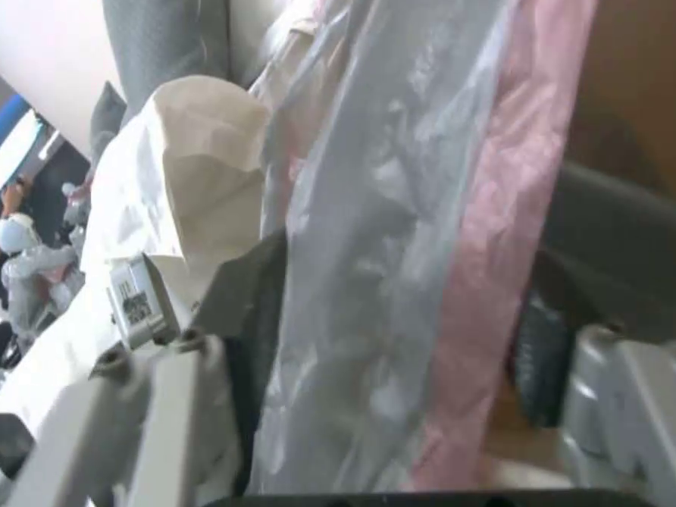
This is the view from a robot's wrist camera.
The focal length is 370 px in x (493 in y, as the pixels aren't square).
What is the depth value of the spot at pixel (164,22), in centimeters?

59.9

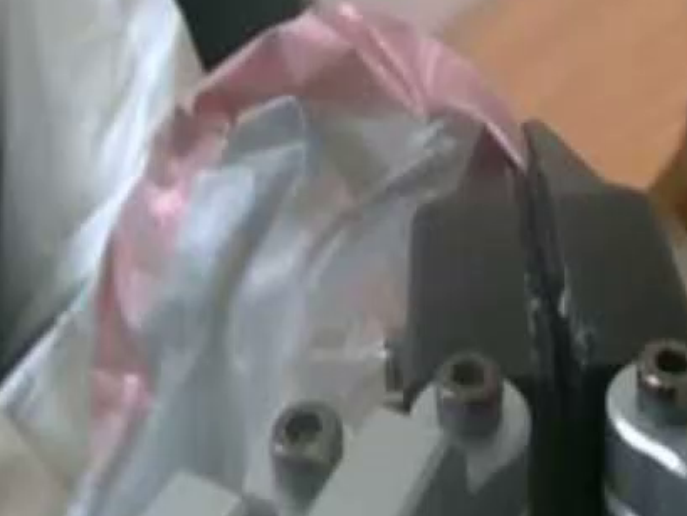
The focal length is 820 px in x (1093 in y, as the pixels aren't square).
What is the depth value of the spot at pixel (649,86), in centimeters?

34.5

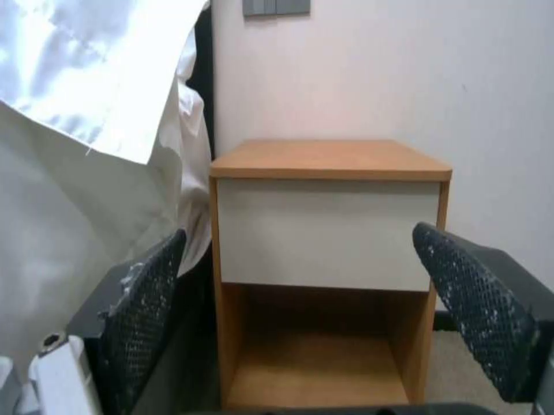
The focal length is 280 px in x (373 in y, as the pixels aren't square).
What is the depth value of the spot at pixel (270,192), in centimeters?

47.1

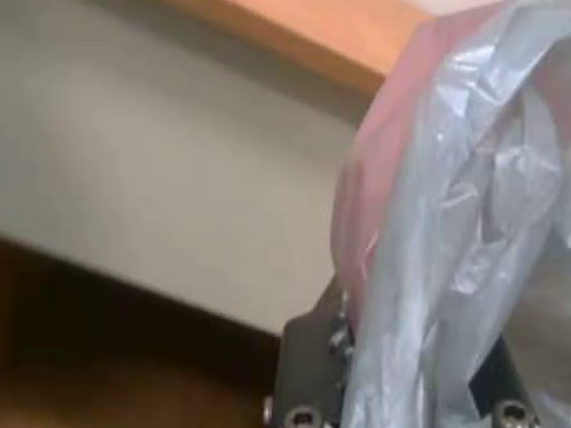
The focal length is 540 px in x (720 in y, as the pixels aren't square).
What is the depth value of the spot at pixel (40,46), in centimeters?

33.0

